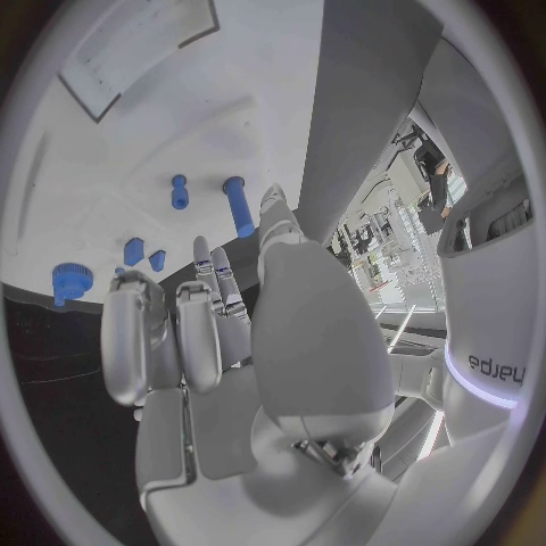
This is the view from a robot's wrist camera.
- What's the camera's distance to the spot at pixel 209,196? Tell me briefly.
- 5 inches from the camera.
- What's the camera's distance to the spot at pixel 303,124? Tell me briefly.
- 4 inches from the camera.
- What's the camera's distance to the spot at pixel 137,241? Tell me briefly.
- 5 inches from the camera.
- What's the camera's distance to the upright blue peg located at 237,205? Tell me briefly.
- 5 inches from the camera.
- What's the camera's distance to the spot at pixel 206,212? Tell me briefly.
- 6 inches from the camera.
